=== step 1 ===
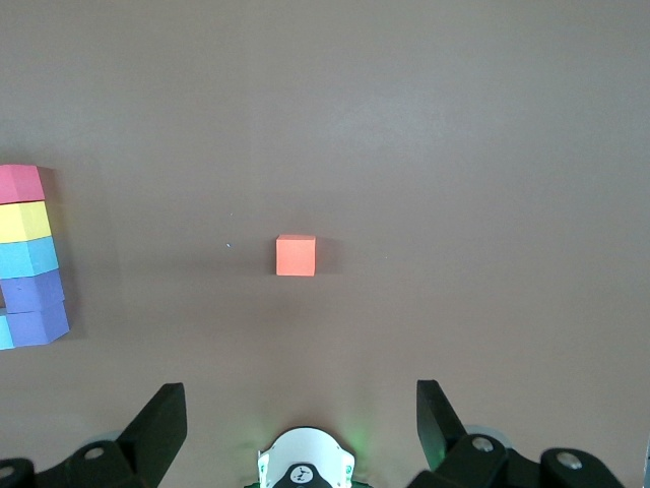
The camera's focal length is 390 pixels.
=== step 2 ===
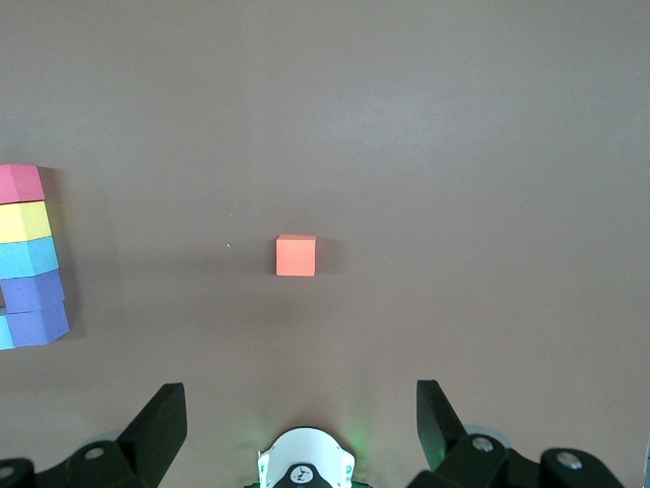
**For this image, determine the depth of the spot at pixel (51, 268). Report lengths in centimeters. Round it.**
69

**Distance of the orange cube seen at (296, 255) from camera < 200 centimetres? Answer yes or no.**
yes

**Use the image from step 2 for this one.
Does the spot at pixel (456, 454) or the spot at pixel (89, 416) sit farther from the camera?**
spot at pixel (89, 416)

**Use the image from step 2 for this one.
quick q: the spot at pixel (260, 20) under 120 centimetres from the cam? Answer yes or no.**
yes

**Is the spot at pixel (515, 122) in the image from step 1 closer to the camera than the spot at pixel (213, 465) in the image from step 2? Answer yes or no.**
yes

